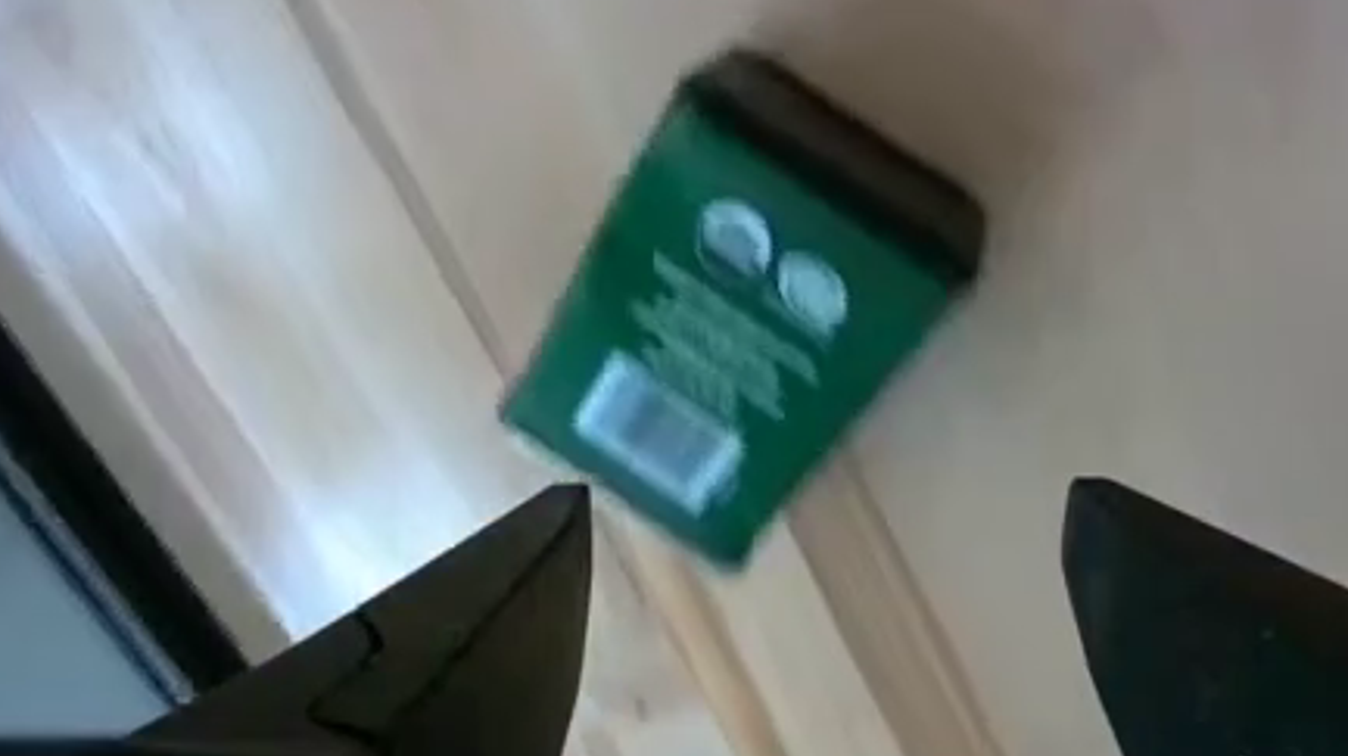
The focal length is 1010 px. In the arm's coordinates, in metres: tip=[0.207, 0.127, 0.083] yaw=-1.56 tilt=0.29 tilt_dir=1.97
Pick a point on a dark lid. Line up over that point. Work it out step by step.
Dark lid: pixel (835, 154)
Where the gripper would land: (904, 299)
Error right in the image ≈ -0.014 m
Error up in the image ≈ 0.021 m
Image right, in the arm's axes = (cos(yaw), sin(yaw)) = (cos(-1.56), sin(-1.56)) = (0.011, -1.000)
Image up, in the arm's axes = (-sin(yaw), cos(yaw)) = (1.000, 0.011)
Move = error right × image right + error up × image up = -0.014 × (0.011, -1.000) + 0.021 × (1.000, 0.011) = (0.021, 0.014) m
Goal = tip + move = (0.207, 0.127) + (0.021, 0.014) = (0.228, 0.141) m
Length of the move = √(0.021² + 0.014²) = 0.025 m
Lined up before moving (within 0.02 m)? 0.025 ≥ 0.02, so no
